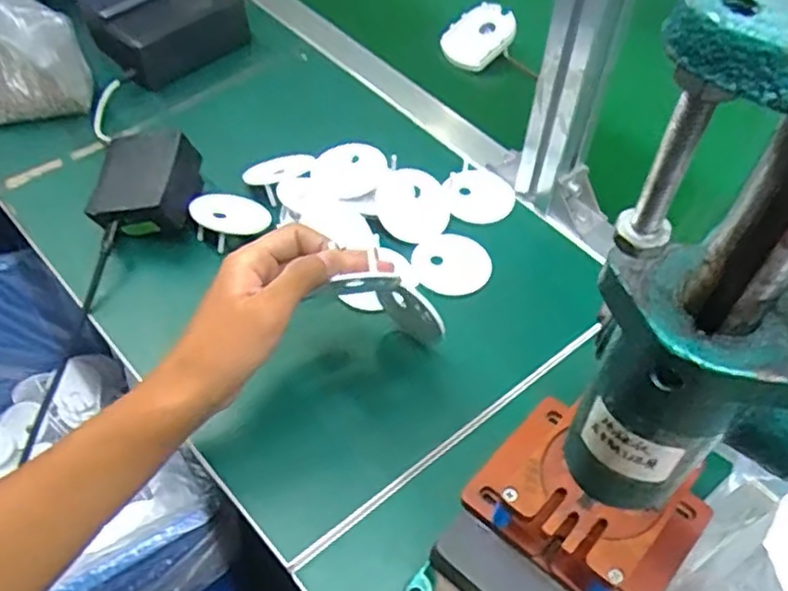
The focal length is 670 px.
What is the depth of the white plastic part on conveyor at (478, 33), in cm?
69.3
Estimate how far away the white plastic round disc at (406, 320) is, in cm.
46.8
